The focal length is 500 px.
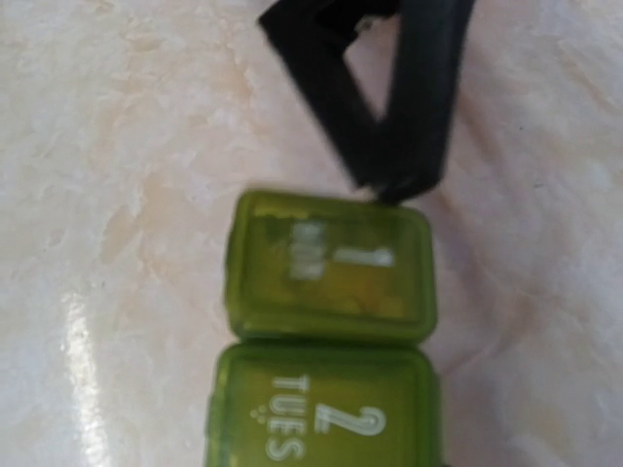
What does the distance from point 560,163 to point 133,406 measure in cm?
21.9

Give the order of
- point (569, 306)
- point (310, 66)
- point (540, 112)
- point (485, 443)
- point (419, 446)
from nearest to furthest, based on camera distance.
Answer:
point (419, 446), point (310, 66), point (485, 443), point (569, 306), point (540, 112)

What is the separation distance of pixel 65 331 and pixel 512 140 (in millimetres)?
223

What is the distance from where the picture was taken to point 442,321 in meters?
0.19

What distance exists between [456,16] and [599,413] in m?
0.15

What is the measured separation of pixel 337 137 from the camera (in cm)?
10.6

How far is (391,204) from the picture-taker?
0.323 ft

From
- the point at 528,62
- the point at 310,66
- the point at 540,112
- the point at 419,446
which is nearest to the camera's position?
the point at 419,446

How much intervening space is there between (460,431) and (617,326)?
0.270 feet

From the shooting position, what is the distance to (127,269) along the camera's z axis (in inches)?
7.89

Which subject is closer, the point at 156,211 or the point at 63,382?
the point at 63,382

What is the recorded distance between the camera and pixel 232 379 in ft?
0.28

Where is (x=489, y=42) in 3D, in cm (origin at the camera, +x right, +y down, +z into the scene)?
(11.0, -11.5, 27.8)

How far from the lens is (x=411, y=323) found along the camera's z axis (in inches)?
3.53

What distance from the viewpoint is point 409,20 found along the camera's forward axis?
95 millimetres

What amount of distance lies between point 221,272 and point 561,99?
20.4cm

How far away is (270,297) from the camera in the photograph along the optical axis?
0.09 meters

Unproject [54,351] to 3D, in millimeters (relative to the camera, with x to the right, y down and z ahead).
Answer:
(-100, 47, 181)

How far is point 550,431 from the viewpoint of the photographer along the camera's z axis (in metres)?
0.16

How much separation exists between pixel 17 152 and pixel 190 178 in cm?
10.1

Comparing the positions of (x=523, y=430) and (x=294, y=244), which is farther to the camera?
(x=523, y=430)

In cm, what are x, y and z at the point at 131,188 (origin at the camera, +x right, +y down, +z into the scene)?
(-8.1, -2.1, 22.3)
